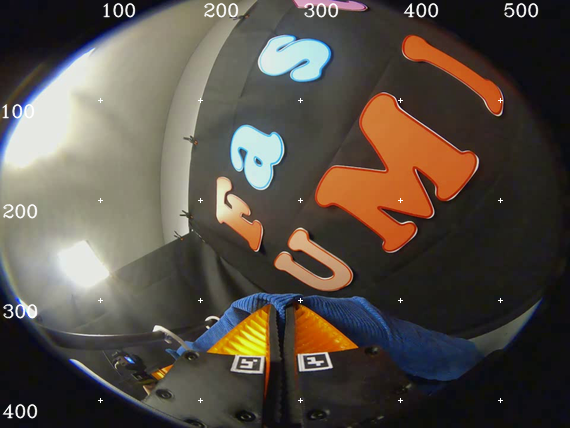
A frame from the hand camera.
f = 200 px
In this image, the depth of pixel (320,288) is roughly 69.3 cm.
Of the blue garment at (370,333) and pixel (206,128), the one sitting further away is pixel (206,128).
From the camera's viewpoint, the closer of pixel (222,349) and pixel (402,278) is pixel (222,349).
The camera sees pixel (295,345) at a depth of 7.9 cm.
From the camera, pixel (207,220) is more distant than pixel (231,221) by 12.8 cm.
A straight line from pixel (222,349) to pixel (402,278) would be 60.1 cm long.
